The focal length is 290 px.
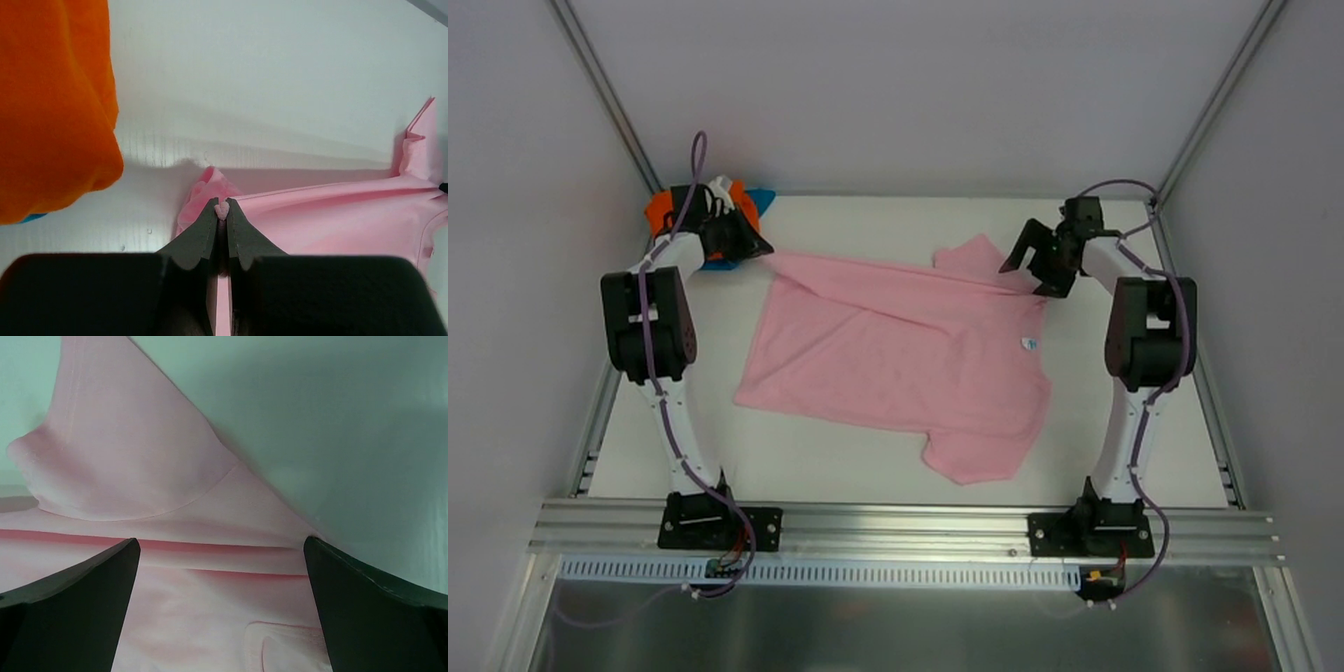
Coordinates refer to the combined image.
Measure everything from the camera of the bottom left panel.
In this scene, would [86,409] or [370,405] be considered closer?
[370,405]

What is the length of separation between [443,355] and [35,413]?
252 mm

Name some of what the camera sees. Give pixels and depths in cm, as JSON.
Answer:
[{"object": "pink shoulder", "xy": [133, 456], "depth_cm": 18.6}]

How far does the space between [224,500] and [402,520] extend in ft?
0.30

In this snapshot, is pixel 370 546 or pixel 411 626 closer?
pixel 411 626

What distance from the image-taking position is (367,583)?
0.09 meters

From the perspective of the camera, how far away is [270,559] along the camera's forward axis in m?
0.17

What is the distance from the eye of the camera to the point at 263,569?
0.578 ft

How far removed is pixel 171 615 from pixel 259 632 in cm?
7.7

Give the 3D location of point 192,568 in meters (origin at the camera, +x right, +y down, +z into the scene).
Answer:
(-0.022, 0.045, 0.201)

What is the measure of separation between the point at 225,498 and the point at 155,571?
9.3 cm

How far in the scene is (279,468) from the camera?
14.8 cm

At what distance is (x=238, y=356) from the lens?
13.7 centimetres

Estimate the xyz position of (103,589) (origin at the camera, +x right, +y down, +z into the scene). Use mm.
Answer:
(-45, 32, 108)

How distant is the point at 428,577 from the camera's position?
0.444 feet

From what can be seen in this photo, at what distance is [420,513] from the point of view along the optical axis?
0.416ft

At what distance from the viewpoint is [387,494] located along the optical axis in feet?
0.43

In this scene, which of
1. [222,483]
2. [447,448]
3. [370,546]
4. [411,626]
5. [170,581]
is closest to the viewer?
[411,626]
